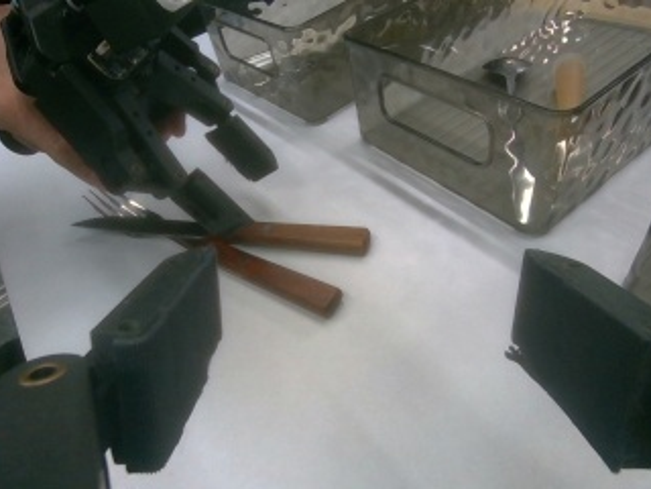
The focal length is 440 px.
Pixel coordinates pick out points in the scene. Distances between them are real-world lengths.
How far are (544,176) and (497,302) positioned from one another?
0.064 metres

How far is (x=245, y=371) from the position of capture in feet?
0.697

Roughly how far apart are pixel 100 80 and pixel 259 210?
12.4cm

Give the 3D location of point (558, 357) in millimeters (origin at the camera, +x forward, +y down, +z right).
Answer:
(85, 22, 45)

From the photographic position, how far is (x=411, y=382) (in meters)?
0.195

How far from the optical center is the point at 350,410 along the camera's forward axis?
0.626 feet

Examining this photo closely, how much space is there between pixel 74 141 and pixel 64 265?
0.125m

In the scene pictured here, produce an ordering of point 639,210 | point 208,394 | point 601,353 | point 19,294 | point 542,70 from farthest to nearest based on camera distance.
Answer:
point 542,70 > point 19,294 > point 639,210 > point 208,394 > point 601,353

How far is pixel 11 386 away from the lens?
0.196ft

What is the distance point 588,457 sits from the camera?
0.163 m

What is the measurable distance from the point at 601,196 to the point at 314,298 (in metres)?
0.172

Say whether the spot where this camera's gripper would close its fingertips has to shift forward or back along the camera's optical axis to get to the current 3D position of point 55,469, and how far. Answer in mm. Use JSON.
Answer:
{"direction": "back", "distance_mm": 66}

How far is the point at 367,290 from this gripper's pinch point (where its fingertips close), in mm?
122

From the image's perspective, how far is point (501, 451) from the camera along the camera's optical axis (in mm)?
170

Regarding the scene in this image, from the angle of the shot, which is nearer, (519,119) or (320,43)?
(519,119)

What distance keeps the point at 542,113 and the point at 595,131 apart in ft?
0.119

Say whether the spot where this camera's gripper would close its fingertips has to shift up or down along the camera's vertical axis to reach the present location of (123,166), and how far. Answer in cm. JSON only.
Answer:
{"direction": "up", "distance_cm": 4.1}

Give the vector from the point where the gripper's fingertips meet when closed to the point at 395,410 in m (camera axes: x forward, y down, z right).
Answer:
(0.075, 0.064, 0.021)

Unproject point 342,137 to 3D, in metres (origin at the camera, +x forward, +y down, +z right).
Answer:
(0.332, -0.080, 0.013)

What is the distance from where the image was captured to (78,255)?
293 mm

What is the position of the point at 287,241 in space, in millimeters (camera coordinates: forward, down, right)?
(255, -2, -22)

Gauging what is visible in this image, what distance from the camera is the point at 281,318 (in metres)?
0.230

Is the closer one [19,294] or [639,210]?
[639,210]

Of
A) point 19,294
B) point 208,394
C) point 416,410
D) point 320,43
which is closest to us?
point 416,410

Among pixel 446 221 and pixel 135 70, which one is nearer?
pixel 135 70

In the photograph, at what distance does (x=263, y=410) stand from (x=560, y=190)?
0.175 meters

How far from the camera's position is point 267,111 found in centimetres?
37.7
